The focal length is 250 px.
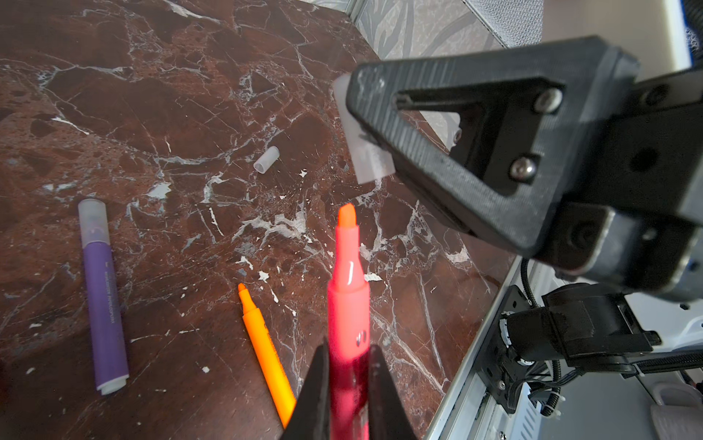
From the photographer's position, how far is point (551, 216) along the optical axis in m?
0.08

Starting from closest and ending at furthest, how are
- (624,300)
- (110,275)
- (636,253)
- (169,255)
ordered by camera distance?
(636,253) < (110,275) < (169,255) < (624,300)

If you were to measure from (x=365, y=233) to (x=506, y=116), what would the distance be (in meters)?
0.26

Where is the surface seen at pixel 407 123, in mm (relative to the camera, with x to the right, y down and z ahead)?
(19, -30, 82)

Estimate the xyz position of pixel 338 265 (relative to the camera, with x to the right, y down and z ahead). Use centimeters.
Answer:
(-0.3, 1.3, 7.4)

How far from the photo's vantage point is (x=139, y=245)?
0.687ft

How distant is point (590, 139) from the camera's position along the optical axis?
3.03 inches

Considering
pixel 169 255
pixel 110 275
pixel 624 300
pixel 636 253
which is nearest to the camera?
pixel 636 253

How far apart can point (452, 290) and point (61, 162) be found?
458 millimetres

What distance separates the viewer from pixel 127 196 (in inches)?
8.68

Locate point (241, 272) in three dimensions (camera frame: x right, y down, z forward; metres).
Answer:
(-0.105, 0.049, 0.239)

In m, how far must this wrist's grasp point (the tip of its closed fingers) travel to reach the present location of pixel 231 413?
0.16

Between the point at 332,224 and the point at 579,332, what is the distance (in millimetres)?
308

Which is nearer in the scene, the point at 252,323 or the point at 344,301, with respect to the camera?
the point at 344,301

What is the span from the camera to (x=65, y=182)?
20.4 cm

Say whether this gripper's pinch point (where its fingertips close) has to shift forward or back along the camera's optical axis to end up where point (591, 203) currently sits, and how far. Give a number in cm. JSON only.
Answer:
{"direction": "back", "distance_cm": 2.3}

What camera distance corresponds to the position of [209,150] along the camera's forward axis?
0.28m

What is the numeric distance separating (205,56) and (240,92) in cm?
6.6

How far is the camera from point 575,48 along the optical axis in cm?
7.4

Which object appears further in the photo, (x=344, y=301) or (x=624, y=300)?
(x=624, y=300)

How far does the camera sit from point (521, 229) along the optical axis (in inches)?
3.16

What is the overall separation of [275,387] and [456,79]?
229 millimetres

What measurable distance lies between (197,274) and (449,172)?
8.93 inches

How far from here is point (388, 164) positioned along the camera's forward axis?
0.09 m

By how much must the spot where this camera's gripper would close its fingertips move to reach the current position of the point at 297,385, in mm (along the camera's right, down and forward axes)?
(-47, 88, 123)

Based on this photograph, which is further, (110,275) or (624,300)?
(624,300)

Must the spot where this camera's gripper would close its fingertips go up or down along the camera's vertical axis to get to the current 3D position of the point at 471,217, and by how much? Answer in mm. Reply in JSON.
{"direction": "up", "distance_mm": 51}
